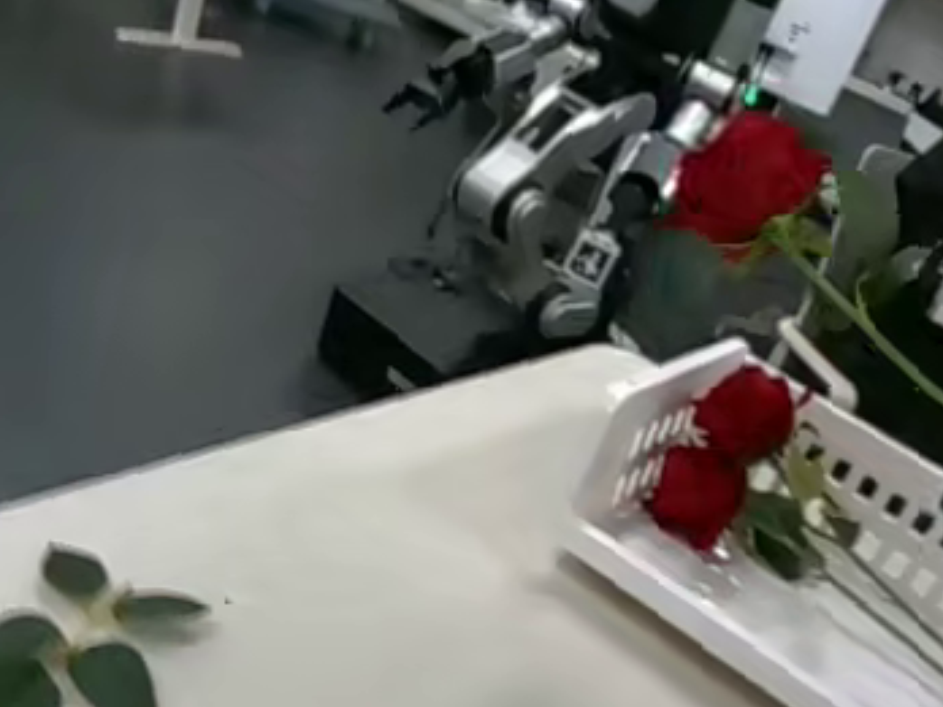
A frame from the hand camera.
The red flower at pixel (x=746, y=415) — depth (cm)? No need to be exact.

76 centimeters

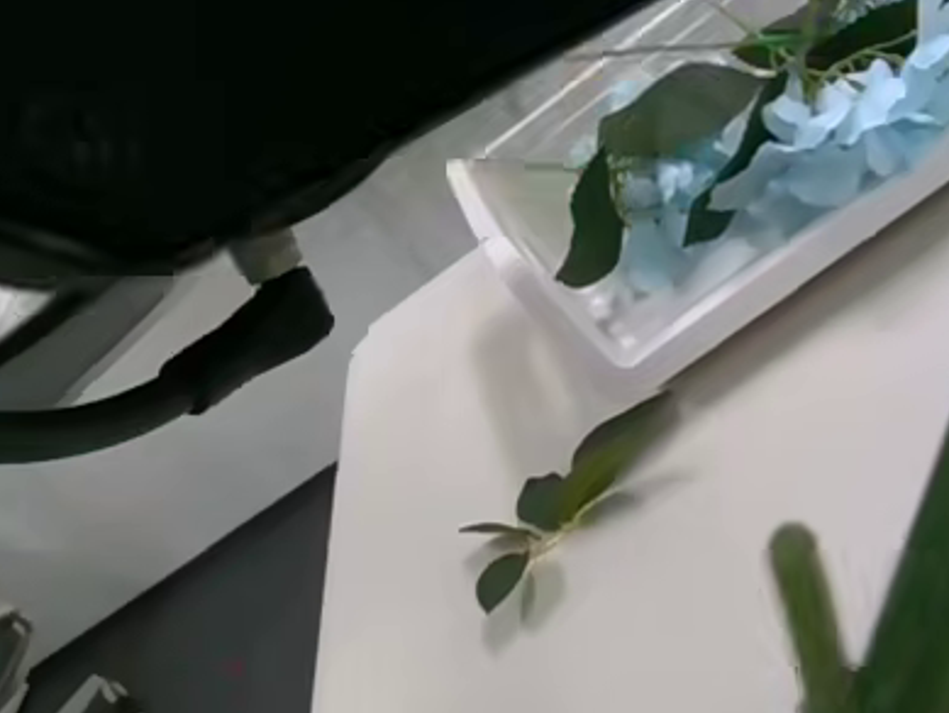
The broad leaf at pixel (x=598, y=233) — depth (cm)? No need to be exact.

60 centimeters

